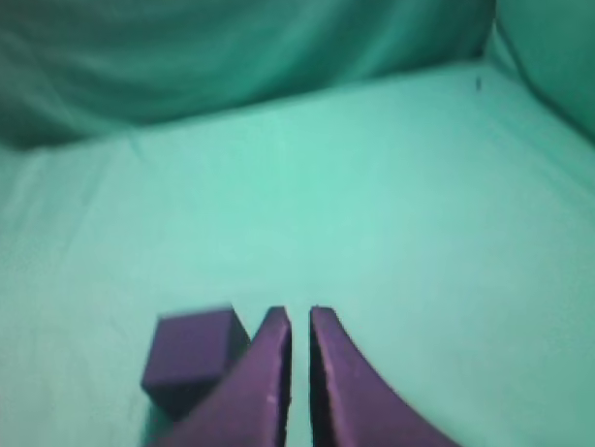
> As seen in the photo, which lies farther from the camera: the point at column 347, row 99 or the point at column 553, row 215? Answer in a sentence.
Comparing the point at column 553, row 215 and the point at column 347, row 99, the more distant object is the point at column 347, row 99.
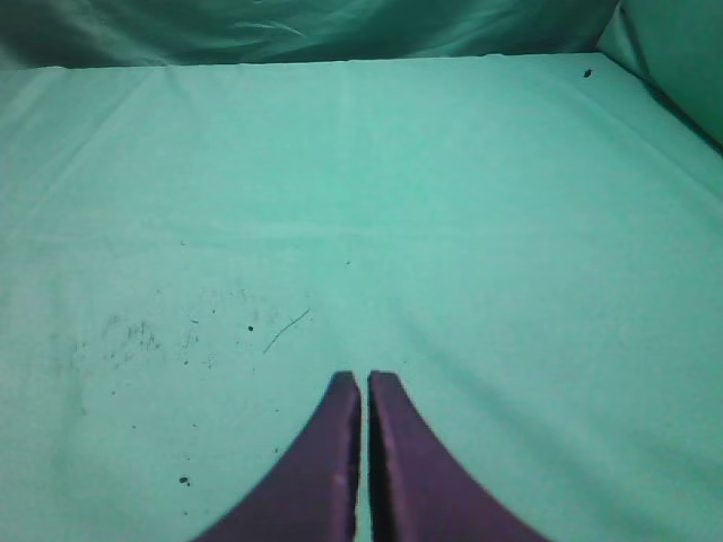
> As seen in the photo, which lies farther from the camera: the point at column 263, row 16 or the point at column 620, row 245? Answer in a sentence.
Comparing the point at column 620, row 245 and the point at column 263, row 16, the more distant object is the point at column 263, row 16.
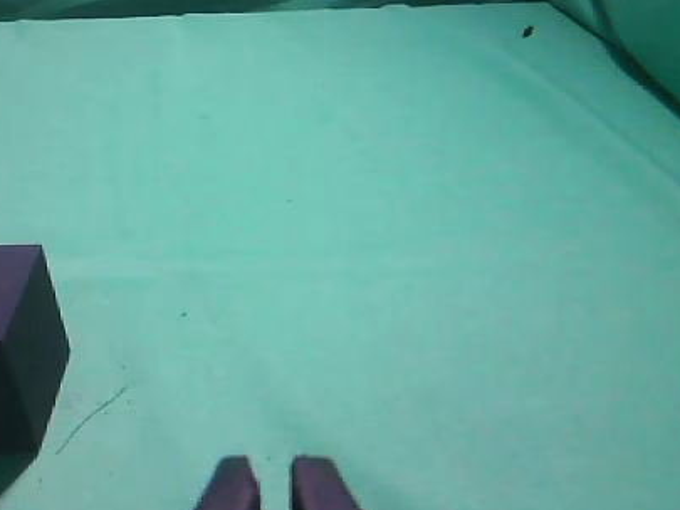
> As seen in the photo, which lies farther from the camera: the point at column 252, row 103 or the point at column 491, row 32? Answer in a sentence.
Comparing the point at column 491, row 32 and the point at column 252, row 103, the more distant object is the point at column 491, row 32.
